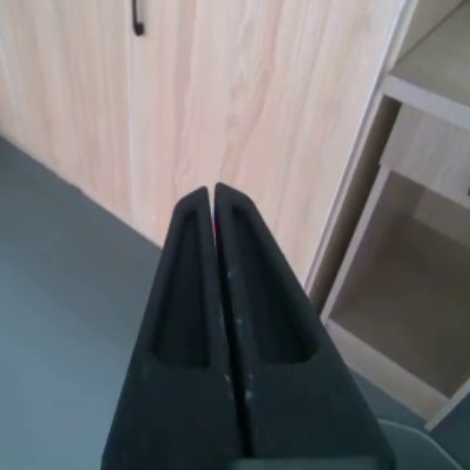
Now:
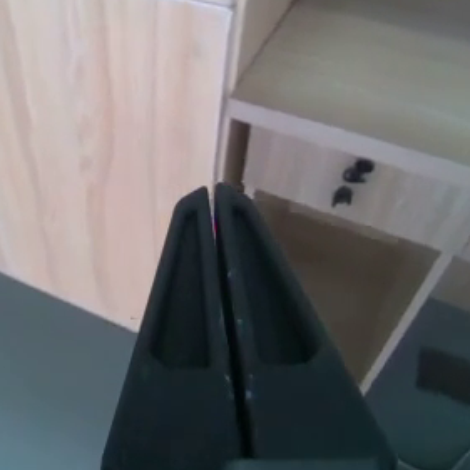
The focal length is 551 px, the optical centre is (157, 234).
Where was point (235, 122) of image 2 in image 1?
[386, 99]
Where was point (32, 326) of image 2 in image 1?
[140, 273]
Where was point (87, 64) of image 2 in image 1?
[257, 26]
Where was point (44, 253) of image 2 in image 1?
[168, 205]
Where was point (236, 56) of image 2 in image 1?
[404, 34]
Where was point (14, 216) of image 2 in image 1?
[149, 165]
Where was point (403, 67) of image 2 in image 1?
out of view
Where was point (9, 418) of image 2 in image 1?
[106, 347]
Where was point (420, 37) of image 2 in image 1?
out of view
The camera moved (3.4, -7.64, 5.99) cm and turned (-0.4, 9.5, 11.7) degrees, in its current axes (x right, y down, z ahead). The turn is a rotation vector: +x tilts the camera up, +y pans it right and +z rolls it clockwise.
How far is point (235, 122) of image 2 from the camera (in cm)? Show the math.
Match in image 1: (386, 99)
Lens distortion: small
With the camera's turn undone = (386, 99) rotated by (0.4, -9.5, -11.7) degrees = (255, 69)
Parallax in y = 69 - 122 = -53 px
Pixels from centre = 69 - 234 = -165 px
Depth = (focal length * move down - pixels from centre * move ahead) / parallax = (551 * (-7.64) - (-165) * 5.99) / (-53) = (-4209.64 - (-988.35)) / (-53) = -3221.29 / (-53) = 60.8 cm
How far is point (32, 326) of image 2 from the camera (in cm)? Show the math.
Match in image 1: (140, 273)
Lens distortion: small
With the camera's turn undone = (140, 273) rotated by (0.4, -9.5, -11.7) degrees = (56, 282)
Parallax in y = 282 - 326 = -44 px
Pixels from centre = 282 - 234 = 48 px
Depth = (focal length * move down - pixels from centre * move ahead) / parallax = (551 * (-7.64) - 48 * 5.99) / (-44) = (-4209.64 - 287.52) / (-44) = -4497.16 / (-44) = 102.2 cm
